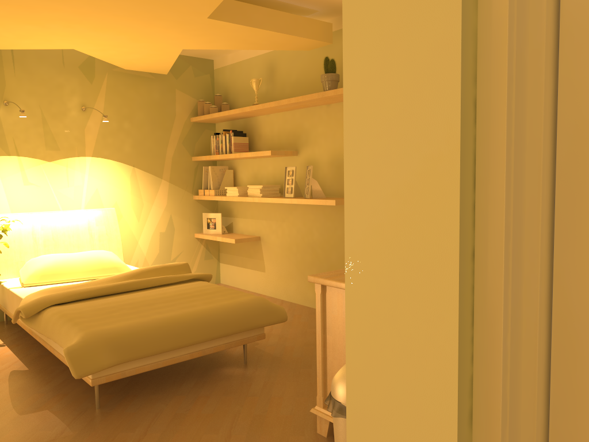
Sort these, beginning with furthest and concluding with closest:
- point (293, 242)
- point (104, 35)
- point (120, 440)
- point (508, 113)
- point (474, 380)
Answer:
point (293, 242)
point (104, 35)
point (120, 440)
point (474, 380)
point (508, 113)

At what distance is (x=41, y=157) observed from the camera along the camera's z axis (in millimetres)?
4360

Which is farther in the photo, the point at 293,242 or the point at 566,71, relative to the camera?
the point at 293,242

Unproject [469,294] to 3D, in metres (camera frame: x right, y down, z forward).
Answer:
(0.39, 0.17, 1.14)

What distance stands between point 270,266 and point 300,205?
757 mm

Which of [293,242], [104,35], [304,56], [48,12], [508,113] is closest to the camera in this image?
[508,113]

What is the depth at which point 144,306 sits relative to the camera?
293 centimetres

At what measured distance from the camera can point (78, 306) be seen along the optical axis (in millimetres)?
2961

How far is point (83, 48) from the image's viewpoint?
3887 mm

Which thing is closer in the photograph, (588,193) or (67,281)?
(588,193)

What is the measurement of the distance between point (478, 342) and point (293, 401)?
65.8 inches

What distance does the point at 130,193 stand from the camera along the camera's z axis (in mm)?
4891

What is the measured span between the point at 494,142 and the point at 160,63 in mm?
3900

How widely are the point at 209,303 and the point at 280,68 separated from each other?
248cm

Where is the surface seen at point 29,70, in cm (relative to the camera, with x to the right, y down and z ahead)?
(-222, -126, 427)

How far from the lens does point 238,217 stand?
5265 millimetres

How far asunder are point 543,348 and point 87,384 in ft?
8.33

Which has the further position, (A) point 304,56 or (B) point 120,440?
(A) point 304,56

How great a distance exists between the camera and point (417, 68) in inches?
45.2

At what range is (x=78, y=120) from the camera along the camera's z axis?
4545mm

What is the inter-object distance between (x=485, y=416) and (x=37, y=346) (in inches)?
131

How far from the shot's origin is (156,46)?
3.88 m

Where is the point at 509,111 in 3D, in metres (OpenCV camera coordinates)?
(0.45, -0.23, 1.07)
